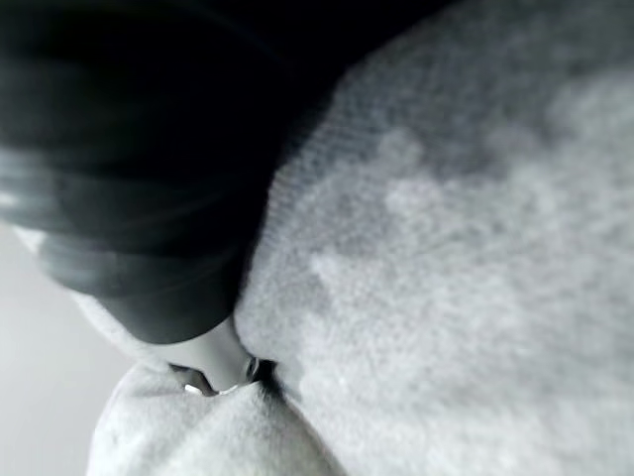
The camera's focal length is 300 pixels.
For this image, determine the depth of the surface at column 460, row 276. ~1.9 inches.
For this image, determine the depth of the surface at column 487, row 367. ~1.8 inches.
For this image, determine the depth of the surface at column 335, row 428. ~2.7 inches.
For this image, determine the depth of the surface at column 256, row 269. ~2.8 inches.
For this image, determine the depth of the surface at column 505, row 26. ~1.8 inches.
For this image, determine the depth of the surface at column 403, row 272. ~2.1 inches.
